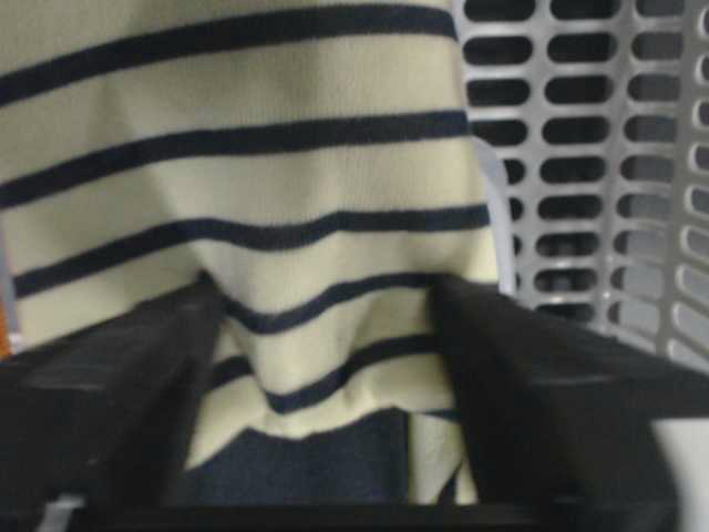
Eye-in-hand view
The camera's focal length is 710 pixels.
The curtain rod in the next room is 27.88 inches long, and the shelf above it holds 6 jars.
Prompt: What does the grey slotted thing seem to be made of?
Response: Probably plastic

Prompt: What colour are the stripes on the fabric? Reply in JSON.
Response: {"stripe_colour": "dark navy"}

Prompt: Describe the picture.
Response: A close-up of cream fabric with dark stripes, with blurry dark gripper fingers in front and a grey slotted surface, perhaps a basket, to the right.

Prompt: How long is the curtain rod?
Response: 27.88 inches

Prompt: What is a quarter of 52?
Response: A quarter of 52 is 13.

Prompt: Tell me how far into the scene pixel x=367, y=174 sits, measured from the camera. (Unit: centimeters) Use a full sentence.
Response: In camera coordinates, pixel x=367, y=174 has a depth of 14cm.

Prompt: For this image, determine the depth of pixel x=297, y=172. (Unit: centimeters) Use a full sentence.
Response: Pixel x=297, y=172 appears at a camera distance of 14cm.

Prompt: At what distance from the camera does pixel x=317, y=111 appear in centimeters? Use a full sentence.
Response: Pixel x=317, y=111 lies at roughly 13cm from the camera.

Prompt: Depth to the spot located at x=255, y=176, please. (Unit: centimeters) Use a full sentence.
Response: From the lens, the spot located at x=255, y=176 is about 14cm away.

